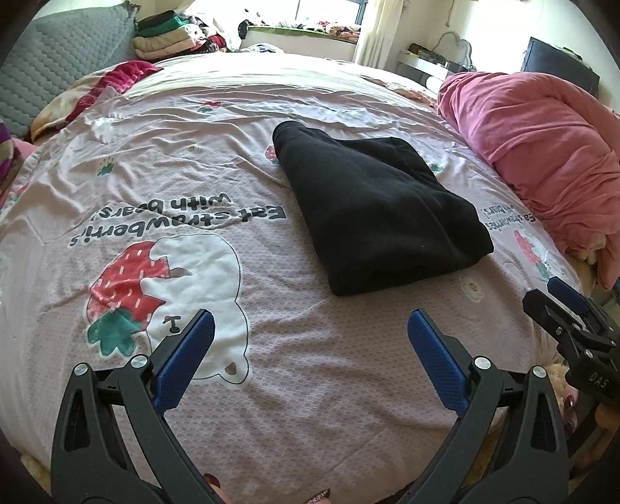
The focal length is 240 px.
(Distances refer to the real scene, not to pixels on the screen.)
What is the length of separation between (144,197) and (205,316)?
0.220 metres

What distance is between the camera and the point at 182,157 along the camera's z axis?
30.0 cm

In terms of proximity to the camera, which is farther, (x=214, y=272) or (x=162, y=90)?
(x=162, y=90)

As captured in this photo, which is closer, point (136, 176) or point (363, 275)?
point (363, 275)

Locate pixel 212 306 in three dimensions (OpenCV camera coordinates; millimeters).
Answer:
(-74, 45, 168)

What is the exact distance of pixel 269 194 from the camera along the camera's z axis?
0.273m

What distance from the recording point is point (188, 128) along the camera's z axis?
0.347 metres

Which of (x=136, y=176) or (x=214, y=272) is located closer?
(x=214, y=272)

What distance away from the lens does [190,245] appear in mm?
203

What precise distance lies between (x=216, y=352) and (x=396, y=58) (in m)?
3.431

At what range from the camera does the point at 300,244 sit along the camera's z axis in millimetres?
228

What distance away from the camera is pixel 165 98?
0.450 m

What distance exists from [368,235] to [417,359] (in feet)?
0.352

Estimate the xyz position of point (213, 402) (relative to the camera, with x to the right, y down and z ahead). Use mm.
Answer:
(-62, 100, 122)

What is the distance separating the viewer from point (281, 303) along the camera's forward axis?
0.180m

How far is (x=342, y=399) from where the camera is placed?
137mm

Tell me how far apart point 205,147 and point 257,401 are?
34.7cm

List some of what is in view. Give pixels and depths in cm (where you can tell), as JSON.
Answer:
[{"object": "black garment", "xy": [382, 211], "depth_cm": 18.2}, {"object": "pink strawberry-print bedsheet", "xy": [193, 248], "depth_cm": 20.2}, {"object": "heaped pink duvet", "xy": [543, 135]}]
